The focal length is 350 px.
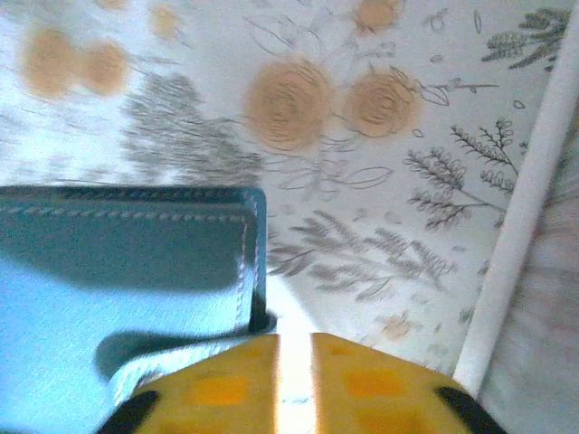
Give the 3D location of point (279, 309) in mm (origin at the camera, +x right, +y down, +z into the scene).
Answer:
(-6, 45, 172)

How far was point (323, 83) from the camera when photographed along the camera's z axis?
0.155m

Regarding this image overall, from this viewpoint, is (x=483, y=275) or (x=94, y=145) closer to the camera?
(x=483, y=275)

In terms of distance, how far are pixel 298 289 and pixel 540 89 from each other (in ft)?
0.421

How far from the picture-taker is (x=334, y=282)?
16.3 centimetres

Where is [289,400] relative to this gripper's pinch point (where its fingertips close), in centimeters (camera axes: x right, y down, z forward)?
(-0.2, 5.7, 8.3)

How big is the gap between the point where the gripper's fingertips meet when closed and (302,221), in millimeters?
78

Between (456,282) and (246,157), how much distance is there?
0.109 m

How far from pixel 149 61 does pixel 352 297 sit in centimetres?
15.4

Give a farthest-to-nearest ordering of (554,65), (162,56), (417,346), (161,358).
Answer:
(162,56) → (417,346) → (554,65) → (161,358)

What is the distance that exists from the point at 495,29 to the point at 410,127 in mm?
47

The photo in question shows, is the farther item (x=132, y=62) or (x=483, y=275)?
(x=132, y=62)

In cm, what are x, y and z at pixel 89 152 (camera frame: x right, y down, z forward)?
(-11.4, -3.6, 19.6)

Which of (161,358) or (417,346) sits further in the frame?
(417,346)

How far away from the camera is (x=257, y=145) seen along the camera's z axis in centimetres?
16.7

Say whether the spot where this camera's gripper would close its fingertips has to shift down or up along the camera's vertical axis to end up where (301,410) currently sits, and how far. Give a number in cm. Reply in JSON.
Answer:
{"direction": "down", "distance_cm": 6.1}

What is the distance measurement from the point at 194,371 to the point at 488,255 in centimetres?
12.3

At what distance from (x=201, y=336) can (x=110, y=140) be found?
13.7 centimetres

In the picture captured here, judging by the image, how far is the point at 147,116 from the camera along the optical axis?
7.19 inches

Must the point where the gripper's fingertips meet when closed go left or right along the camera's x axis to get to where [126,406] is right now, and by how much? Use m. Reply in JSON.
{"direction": "left", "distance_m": 0.030}

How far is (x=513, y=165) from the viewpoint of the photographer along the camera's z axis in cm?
13.7

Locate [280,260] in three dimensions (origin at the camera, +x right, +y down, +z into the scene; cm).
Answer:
(-0.6, 2.1, 17.0)

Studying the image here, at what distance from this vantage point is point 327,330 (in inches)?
6.55

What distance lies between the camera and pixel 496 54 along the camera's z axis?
0.442 feet

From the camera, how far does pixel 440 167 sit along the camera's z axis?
0.145 m

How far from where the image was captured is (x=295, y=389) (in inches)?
6.86

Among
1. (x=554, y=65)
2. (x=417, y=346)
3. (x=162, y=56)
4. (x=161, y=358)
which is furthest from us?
(x=162, y=56)
